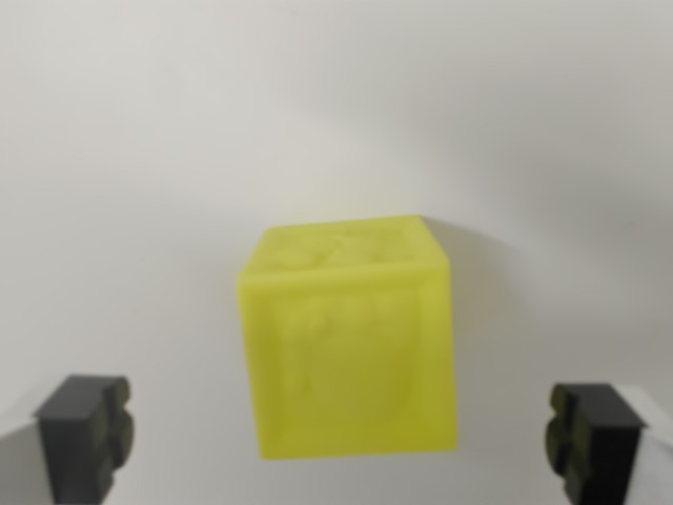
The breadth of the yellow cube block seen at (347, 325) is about 5.4 cm.
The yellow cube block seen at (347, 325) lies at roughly 13.9 cm from the camera.
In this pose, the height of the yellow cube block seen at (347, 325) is 5.0 cm.
